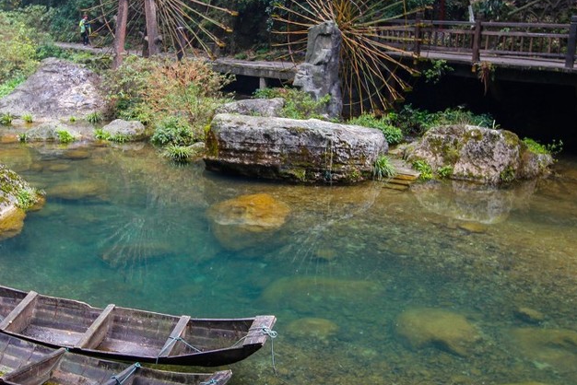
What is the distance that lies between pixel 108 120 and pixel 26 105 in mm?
2401

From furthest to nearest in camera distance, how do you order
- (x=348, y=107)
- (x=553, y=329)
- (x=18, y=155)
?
1. (x=348, y=107)
2. (x=18, y=155)
3. (x=553, y=329)

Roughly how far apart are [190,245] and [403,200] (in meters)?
3.91

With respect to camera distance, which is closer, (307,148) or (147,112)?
(307,148)

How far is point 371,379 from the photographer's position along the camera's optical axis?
5.71m

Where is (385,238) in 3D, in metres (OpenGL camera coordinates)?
(1.35, -0.64, -9.14)

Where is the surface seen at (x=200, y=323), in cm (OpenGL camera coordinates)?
(-76, -113, -550)

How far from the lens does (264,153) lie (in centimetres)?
1166

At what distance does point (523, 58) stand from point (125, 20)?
1059 centimetres

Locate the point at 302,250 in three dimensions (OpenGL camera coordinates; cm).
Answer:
(18, -78, -862)

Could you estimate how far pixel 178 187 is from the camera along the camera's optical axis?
11611mm

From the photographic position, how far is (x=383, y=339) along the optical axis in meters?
6.44

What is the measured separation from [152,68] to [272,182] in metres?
6.44

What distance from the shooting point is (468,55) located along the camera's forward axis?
45.5 feet

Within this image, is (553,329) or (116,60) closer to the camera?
(553,329)

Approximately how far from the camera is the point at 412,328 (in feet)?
21.9

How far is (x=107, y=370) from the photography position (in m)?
4.93

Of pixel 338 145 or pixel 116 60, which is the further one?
pixel 116 60

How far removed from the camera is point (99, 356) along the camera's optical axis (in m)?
5.27

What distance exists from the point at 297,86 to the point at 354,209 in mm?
5409

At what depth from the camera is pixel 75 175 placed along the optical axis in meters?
12.1

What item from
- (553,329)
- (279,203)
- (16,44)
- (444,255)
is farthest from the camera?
(16,44)

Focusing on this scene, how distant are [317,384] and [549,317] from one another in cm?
284
